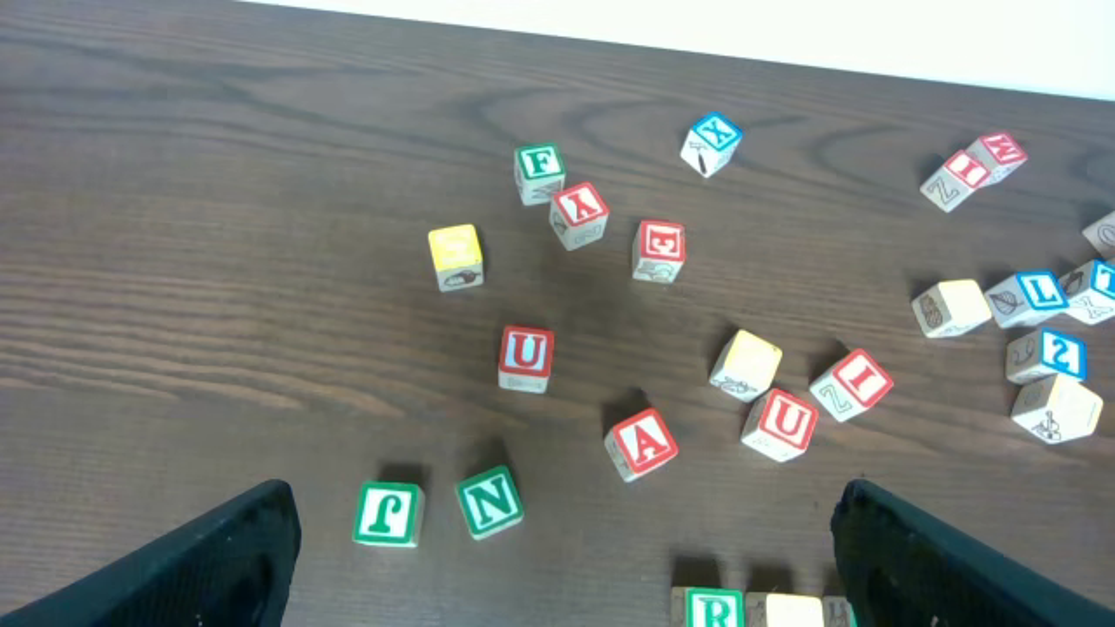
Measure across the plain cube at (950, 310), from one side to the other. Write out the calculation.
True size ~ 3.7 cm
Edge pixels: (939, 285), (962, 334)
Size in pixels = sqrt((962 - 939)**2 + (334 - 285)**2) = 54 px
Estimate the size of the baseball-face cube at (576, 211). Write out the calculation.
True size ~ 3.8 cm
Edge pixels: (566, 191), (591, 240)
Size in pixels = sqrt((591 - 566)**2 + (240 - 191)**2) = 55 px
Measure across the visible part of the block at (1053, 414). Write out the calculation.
True size ~ 4.3 cm
Edge pixels: (1038, 438), (1076, 381)
Size in pixels = sqrt((1076 - 1038)**2 + (438 - 381)**2) = 69 px
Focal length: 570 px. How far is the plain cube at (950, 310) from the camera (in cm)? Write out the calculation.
Depth = focal length * true size / size in pixels = 570 * 3.7 / 54 = 39.1 cm
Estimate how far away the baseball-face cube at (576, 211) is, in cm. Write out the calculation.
Depth = focal length * true size / size in pixels = 570 * 3.8 / 55 = 39.4 cm
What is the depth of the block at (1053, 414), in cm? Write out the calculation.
Depth = focal length * true size / size in pixels = 570 * 4.3 / 69 = 35.5 cm
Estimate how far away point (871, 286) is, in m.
0.416
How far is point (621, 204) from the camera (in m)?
0.427
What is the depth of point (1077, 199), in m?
0.475
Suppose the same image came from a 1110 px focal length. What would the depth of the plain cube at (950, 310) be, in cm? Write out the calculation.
Depth = focal length * true size / size in pixels = 1110 * 3.7 / 54 = 76.1 cm
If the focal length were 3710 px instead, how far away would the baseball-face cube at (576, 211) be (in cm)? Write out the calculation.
Depth = focal length * true size / size in pixels = 3710 * 3.8 / 55 = 256.3 cm
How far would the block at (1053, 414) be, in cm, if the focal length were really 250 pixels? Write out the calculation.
Depth = focal length * true size / size in pixels = 250 * 4.3 / 69 = 15.6 cm
